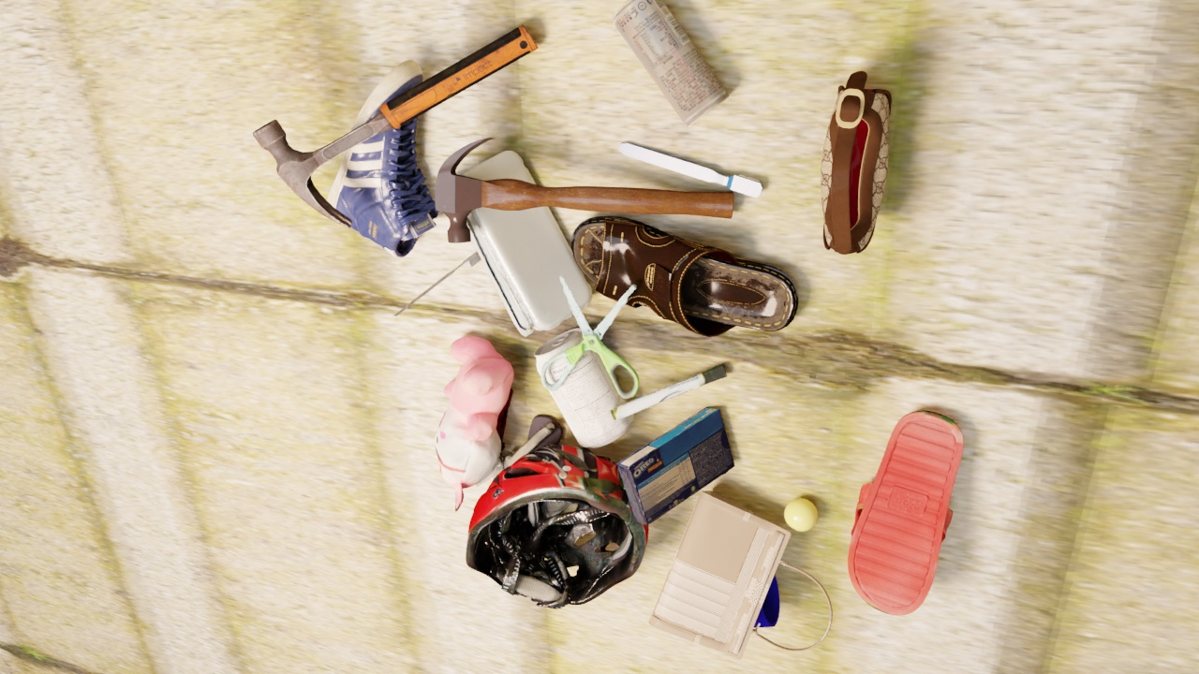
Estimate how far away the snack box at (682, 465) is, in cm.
102.6
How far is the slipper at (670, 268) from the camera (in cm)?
96.1
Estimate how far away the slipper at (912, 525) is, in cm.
99.2
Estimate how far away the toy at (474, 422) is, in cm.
113.2
